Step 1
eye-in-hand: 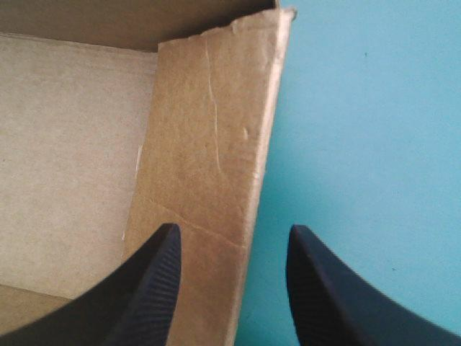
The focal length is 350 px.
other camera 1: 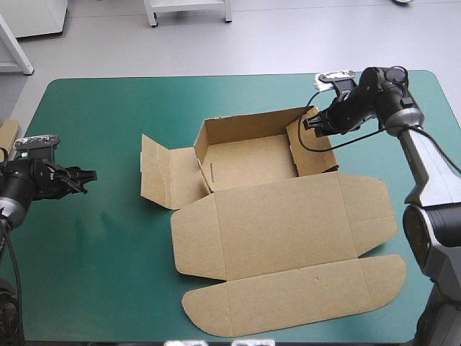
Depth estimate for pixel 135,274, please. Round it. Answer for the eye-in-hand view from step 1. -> approx. 9 cm
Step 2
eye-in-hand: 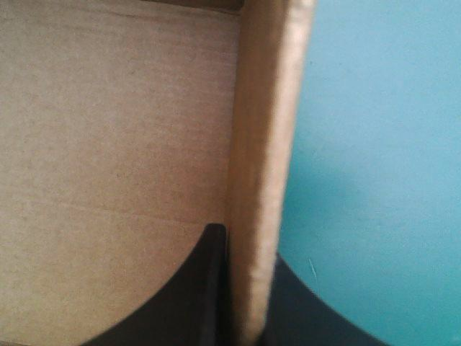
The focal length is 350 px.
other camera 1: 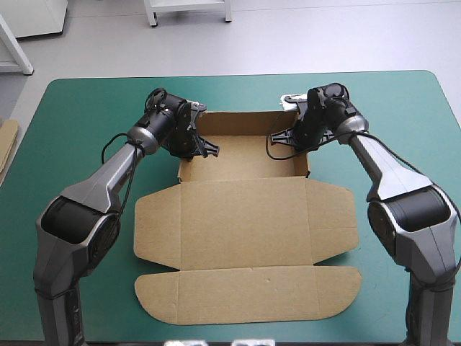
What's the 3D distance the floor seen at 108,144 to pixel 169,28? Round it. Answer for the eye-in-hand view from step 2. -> approx. 6 cm
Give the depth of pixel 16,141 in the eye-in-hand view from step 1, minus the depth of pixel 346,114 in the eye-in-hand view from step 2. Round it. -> 9 cm
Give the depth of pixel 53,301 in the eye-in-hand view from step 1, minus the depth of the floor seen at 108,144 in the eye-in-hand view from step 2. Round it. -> 8 cm
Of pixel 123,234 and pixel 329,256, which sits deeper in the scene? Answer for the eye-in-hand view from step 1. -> pixel 123,234
